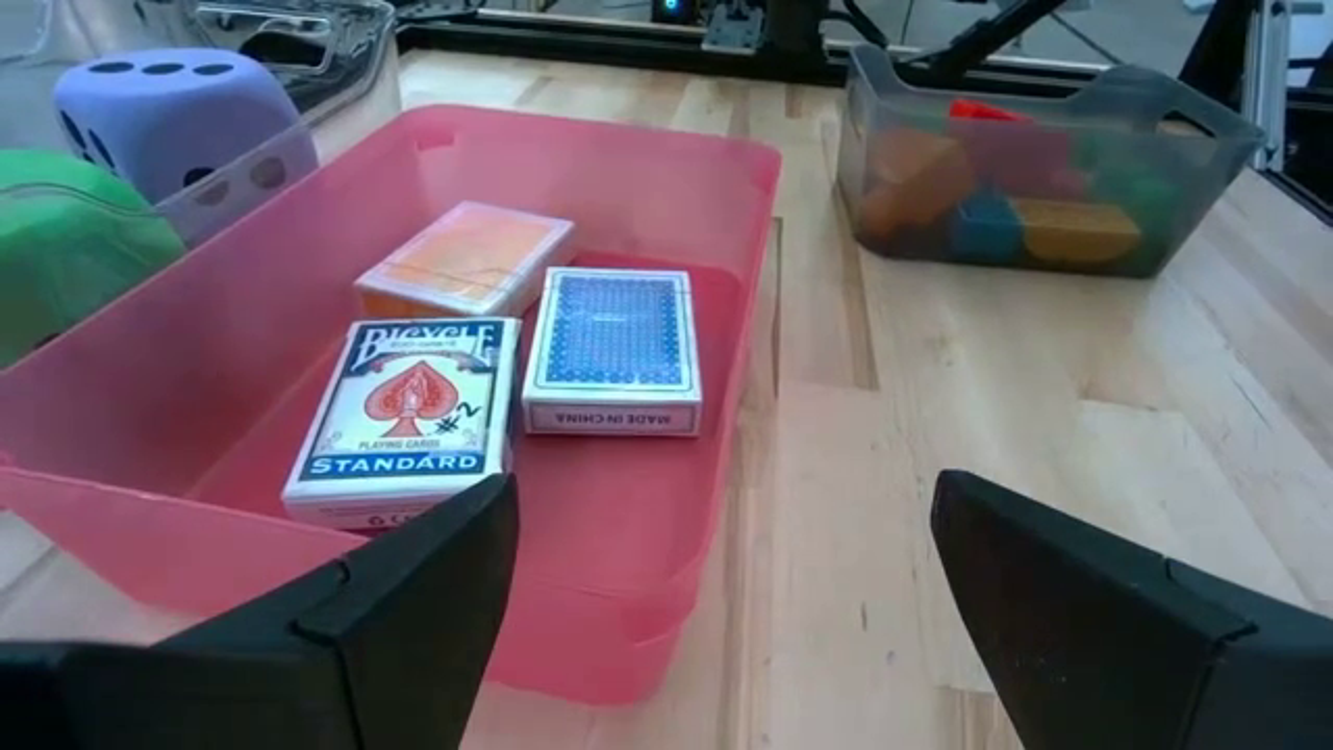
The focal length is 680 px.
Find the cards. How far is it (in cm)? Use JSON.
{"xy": [607, 348], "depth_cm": 26.9}
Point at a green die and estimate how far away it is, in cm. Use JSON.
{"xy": [67, 238], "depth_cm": 19.7}
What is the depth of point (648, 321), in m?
0.283
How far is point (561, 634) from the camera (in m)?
0.149
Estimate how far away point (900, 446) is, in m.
0.265
